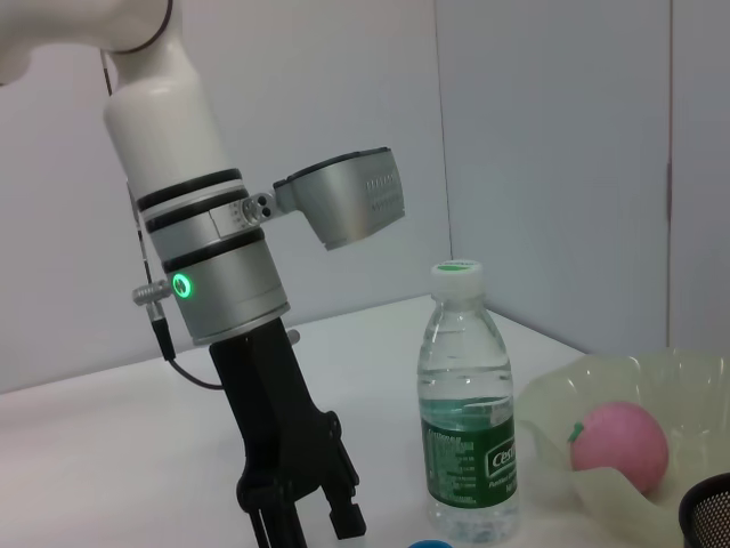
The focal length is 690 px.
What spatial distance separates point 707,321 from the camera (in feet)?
1.852

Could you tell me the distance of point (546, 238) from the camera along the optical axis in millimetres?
751

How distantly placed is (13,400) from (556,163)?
0.629 m

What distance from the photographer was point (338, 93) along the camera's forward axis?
0.858 metres

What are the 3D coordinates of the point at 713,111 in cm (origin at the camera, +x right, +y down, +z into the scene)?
(25.3, -12.2, 51.8)

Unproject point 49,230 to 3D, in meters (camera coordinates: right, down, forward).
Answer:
(-0.354, -0.050, 0.765)

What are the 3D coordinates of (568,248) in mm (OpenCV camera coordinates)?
(204, -28, 719)

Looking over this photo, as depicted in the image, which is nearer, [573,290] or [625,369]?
[625,369]

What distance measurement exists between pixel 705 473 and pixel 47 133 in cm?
69.7

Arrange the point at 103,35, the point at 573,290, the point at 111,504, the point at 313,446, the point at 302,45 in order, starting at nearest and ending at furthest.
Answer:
the point at 103,35
the point at 313,446
the point at 111,504
the point at 573,290
the point at 302,45

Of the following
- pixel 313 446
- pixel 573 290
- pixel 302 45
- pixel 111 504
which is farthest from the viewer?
pixel 302 45

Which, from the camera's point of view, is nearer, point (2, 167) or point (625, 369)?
point (625, 369)

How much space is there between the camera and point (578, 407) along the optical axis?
21.24 inches

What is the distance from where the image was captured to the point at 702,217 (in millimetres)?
548

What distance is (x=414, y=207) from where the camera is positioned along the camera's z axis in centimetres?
93.7

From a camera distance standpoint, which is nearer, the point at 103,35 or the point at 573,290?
the point at 103,35

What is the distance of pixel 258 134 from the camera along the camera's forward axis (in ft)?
2.727

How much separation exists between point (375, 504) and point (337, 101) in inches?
20.74

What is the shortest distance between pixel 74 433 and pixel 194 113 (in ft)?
1.437

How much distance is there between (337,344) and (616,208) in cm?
35.3

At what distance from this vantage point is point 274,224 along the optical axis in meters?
0.866

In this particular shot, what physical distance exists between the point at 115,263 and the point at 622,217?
21.66 inches

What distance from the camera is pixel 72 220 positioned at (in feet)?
2.533
